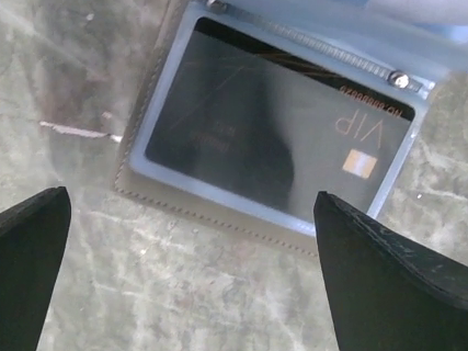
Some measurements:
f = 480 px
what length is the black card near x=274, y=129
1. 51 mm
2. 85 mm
2. 85 mm
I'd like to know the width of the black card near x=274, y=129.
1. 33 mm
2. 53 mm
2. 53 mm
